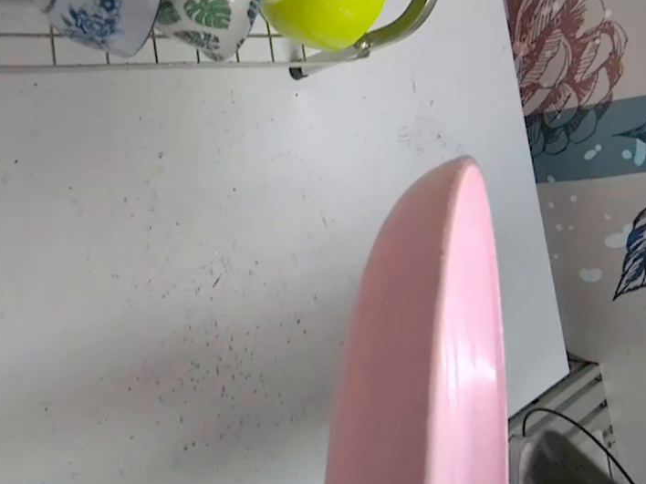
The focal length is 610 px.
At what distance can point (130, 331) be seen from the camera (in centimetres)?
40.1

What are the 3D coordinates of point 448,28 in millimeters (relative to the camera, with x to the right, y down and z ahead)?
(139, -226, 690)

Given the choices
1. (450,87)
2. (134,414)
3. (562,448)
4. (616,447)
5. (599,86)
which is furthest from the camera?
(616,447)

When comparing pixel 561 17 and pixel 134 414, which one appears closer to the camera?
pixel 134 414

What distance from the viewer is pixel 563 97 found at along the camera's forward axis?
33.01 inches

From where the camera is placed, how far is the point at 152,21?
0.883 feet

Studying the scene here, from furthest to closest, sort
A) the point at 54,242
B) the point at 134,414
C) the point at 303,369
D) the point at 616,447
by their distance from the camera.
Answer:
1. the point at 616,447
2. the point at 303,369
3. the point at 134,414
4. the point at 54,242

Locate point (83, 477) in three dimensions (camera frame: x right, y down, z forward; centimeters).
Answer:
(-14.5, 12.8, 38.1)

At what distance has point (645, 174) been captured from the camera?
0.798m

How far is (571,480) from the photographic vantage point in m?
0.097

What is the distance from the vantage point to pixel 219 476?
1.493 ft

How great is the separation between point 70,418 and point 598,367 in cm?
71.1

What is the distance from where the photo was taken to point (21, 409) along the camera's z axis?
35.2cm

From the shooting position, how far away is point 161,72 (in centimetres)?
41.8

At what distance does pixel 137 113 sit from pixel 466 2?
472 mm

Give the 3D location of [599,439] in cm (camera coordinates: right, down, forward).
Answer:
(32.6, 21.2, 87.8)

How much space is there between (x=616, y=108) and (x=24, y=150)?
2.322 feet

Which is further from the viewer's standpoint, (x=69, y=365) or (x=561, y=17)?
(x=561, y=17)

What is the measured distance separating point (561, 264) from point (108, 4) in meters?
0.762

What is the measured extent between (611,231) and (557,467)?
2.638ft

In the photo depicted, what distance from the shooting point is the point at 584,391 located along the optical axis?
0.858 meters

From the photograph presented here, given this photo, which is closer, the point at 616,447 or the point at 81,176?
the point at 81,176

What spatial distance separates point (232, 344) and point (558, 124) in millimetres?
580
